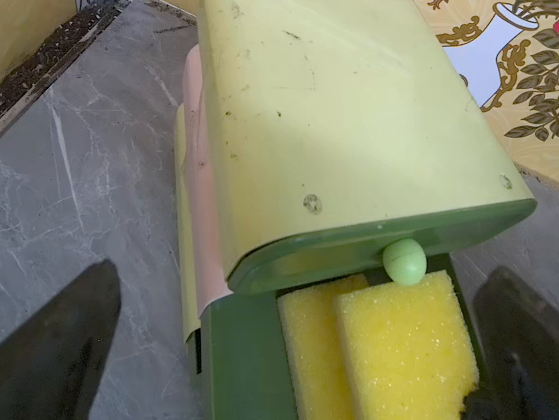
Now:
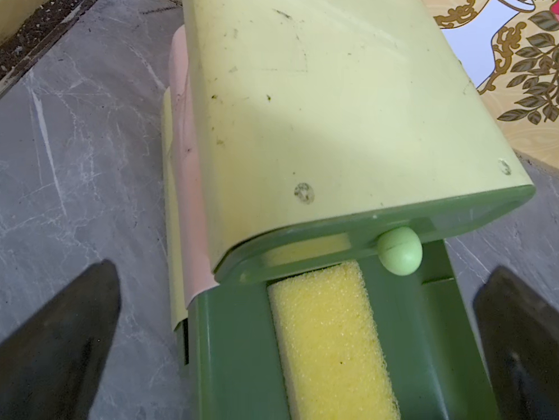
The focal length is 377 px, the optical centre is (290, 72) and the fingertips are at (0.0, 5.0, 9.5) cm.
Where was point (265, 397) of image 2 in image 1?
[275, 407]
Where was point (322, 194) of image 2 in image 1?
[330, 205]
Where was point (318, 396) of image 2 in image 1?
[327, 407]
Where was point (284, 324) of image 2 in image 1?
[293, 335]
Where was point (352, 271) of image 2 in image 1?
[360, 284]
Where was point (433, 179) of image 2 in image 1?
[436, 192]
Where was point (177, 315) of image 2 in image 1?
[189, 326]
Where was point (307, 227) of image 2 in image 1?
[314, 237]
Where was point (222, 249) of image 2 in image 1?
[235, 258]
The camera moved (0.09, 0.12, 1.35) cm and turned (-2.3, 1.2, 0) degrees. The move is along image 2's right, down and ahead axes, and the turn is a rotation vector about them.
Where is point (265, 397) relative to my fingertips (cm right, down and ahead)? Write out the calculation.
In image 1: (275, 407)
Lens distortion: small
Corrected for the turn = (275, 407) rotated by (2.3, -1.2, 0) degrees = (268, 381)
Disparity in y = 381 - 397 = -16 px
Pixels from centre = 381 - 72 = 309 px
Depth = (focal length × move down - pixels from centre × move ahead) / disparity = (377 × 0.12 - 309 × 1.35) / (-16) = (45.24 - 417.15) / (-16) = -371.91 / (-16) = 23.2 cm
Right of the camera ≈ -1.6 cm
Down from the camera ≈ 18.8 cm
From the fingertips = (right, down, depth) - fingertips = (-1.6, 18.8, 23.2) - (0.0, 5.0, 9.5) = (-1.6, 13.8, 13.7) cm
If I closed now, would that point be between the fingertips? no
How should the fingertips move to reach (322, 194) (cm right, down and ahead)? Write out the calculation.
In image 1: (330, 205)
Lens distortion: small
Corrected for the turn = (330, 205) rotated by (2.3, -1.2, 0) degrees = (322, 188)
Disparity in y = 188 - 194 = -6 px, too small to triangulate
Depth ≈ 17.1 cm
Right of the camera ≈ 1.5 cm
Down from the camera ≈ 5.2 cm
From the fingertips = (right, down, depth) - fingertips = (1.5, 5.2, 17.1) - (0.0, 5.0, 9.5) = (1.5, 0.2, 7.6) cm
If I closed now, would that point be between the fingertips? no
